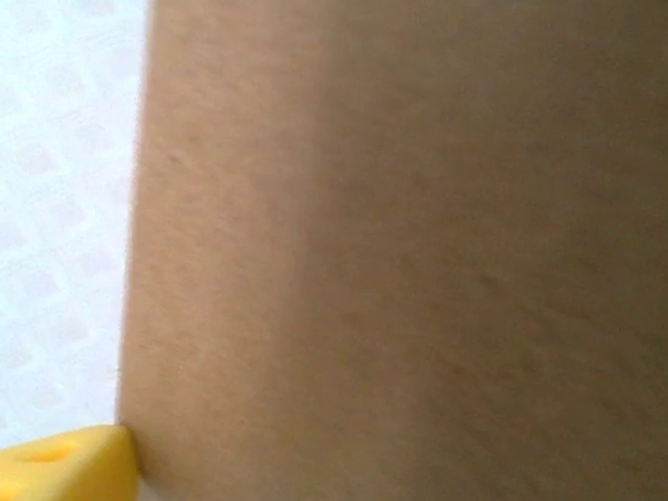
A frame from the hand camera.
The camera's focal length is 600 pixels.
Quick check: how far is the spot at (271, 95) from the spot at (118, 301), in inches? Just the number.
19.2
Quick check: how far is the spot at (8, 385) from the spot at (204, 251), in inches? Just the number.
19.5
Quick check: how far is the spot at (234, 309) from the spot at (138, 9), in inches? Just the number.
17.7
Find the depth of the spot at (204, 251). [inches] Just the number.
3.1
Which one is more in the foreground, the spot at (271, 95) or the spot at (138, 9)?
spot at (271, 95)
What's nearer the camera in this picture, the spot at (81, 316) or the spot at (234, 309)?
spot at (234, 309)
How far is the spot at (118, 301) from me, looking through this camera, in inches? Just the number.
20.3
